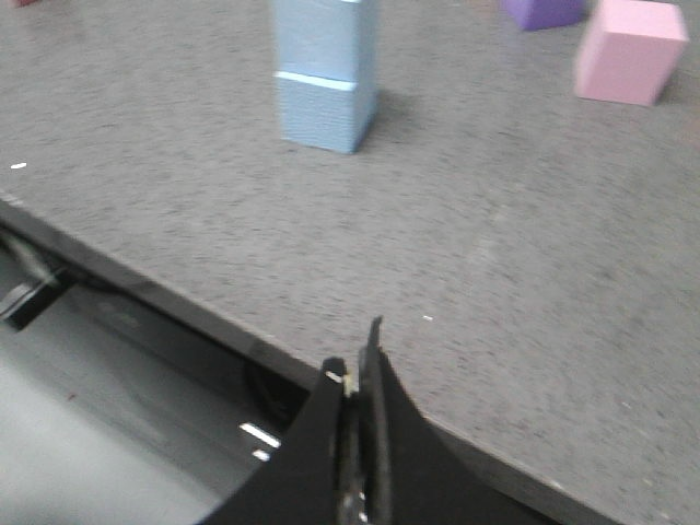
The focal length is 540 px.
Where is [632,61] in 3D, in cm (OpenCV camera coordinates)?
(23.1, -15.2, 44.0)

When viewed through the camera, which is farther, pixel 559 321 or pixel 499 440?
pixel 559 321

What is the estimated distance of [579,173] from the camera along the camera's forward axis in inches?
16.24

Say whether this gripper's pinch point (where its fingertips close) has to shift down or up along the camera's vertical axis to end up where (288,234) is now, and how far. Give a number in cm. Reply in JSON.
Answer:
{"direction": "up", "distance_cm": 4.3}

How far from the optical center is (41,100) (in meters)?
0.48

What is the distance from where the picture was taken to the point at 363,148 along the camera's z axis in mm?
435

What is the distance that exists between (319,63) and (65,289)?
431 millimetres

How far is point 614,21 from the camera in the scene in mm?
436

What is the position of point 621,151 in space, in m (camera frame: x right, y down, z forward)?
(0.217, -0.078, 0.429)

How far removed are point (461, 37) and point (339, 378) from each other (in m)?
0.51

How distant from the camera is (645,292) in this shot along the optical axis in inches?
13.44

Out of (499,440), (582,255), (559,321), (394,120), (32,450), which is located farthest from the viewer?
(32,450)

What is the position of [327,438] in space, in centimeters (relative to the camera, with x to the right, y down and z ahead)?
(-0.3, 2.8, 8.1)

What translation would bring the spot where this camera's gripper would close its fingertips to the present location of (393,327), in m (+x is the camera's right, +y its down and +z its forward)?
(0.025, 0.015, 0.210)

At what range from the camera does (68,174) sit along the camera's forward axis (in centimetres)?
41.7

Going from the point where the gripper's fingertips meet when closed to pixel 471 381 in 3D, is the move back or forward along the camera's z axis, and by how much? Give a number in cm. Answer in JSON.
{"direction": "forward", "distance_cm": 18.7}

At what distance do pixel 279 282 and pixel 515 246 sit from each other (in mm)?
161

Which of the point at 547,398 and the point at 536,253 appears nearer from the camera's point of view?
the point at 547,398

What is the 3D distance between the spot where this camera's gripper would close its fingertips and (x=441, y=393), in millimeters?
195

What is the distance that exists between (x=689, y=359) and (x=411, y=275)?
6.52 inches

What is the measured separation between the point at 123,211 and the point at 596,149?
0.37m

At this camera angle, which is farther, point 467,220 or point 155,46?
point 155,46

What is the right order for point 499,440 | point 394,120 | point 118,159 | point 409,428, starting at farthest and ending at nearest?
point 394,120 > point 118,159 > point 499,440 > point 409,428

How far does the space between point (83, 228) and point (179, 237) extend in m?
0.07

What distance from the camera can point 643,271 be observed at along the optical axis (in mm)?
352

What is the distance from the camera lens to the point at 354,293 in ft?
1.12

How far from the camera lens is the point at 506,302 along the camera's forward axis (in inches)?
13.30
